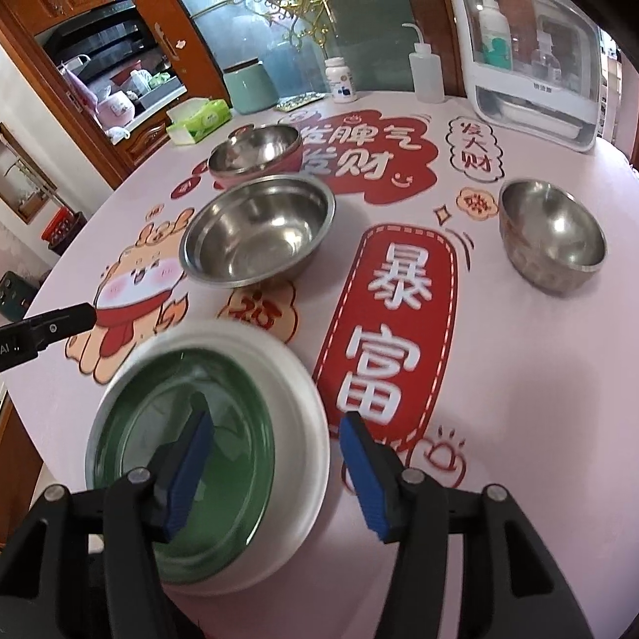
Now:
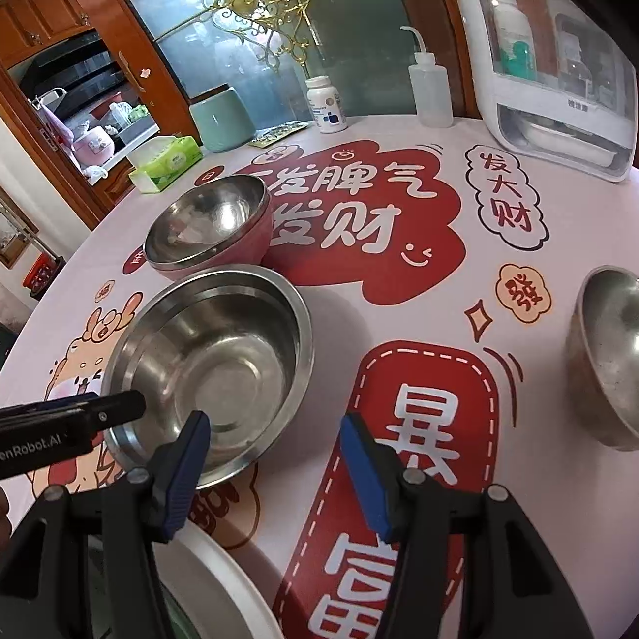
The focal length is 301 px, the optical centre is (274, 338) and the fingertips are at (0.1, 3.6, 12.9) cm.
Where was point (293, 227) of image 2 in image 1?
[314, 163]
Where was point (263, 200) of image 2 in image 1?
[297, 140]
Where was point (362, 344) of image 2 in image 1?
[364, 224]
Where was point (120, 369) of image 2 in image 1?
[191, 240]
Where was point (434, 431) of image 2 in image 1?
[413, 268]
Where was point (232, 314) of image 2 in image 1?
[278, 205]
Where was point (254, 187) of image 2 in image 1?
[290, 132]
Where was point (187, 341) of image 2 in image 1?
[243, 223]
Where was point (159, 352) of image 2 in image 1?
[221, 229]
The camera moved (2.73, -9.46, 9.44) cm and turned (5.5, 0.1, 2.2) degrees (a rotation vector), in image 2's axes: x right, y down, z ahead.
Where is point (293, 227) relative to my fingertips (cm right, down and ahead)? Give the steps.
In image 1: (314, 163)
Lens distortion: too large to triangulate
Depth by eye ≈ 28.8 cm
Right of the camera ≈ 1.9 cm
Down from the camera ≈ -11.2 cm
Offset = (right, down, depth) - fingertips = (1.9, -11.2, 28.8) - (0.1, 3.6, 12.9) = (1.8, -14.8, 15.9) cm
Is that point where the fingertips would close? no
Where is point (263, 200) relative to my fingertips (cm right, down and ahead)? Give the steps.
In image 1: (297, 140)
Lens distortion: too large to triangulate
Depth by eye ≈ 21.5 cm
Right of the camera ≈ -0.8 cm
Down from the camera ≈ -10.7 cm
Offset = (right, down, depth) - fingertips = (-0.8, -10.7, 21.5) - (0.1, 3.6, 12.9) = (-0.9, -14.3, 8.6) cm
Is that point where the fingertips would close? no
